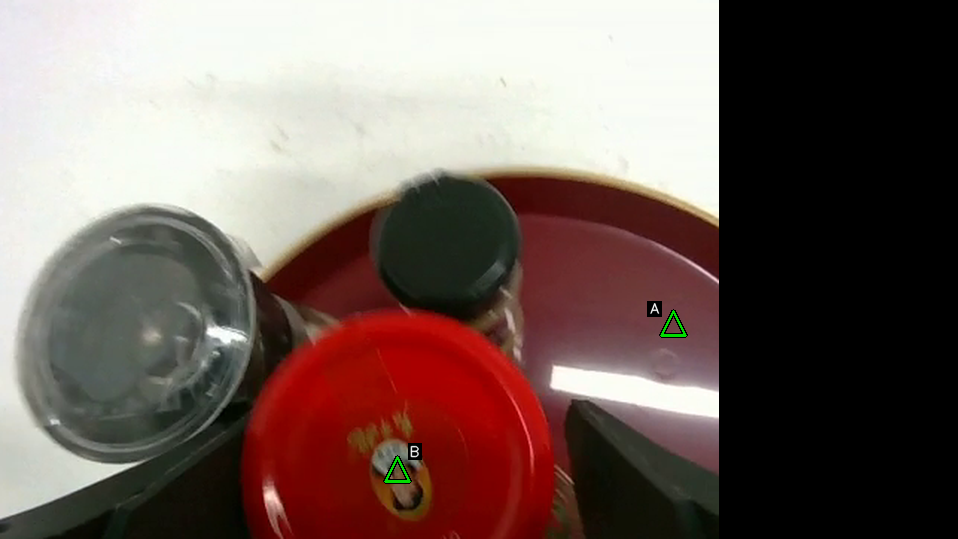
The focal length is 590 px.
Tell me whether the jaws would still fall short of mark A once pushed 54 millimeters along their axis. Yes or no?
Yes.
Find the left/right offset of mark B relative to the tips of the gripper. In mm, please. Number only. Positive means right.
-3
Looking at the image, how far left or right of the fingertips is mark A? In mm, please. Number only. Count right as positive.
106
